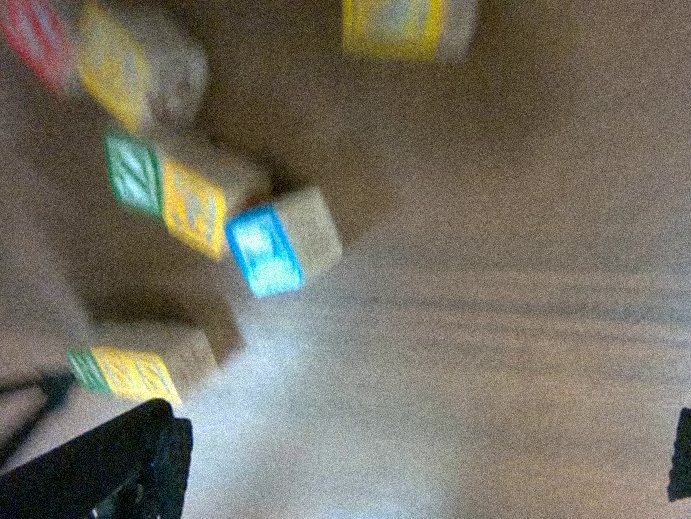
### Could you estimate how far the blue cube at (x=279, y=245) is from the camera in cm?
18

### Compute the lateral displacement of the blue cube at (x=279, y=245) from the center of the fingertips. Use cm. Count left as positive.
5

